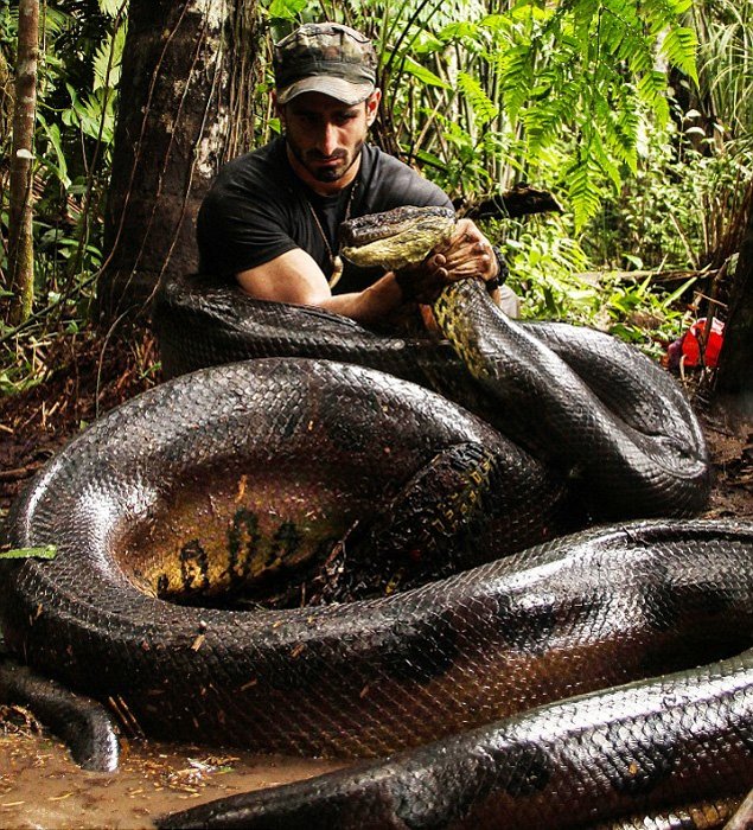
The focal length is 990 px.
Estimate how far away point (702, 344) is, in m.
6.777
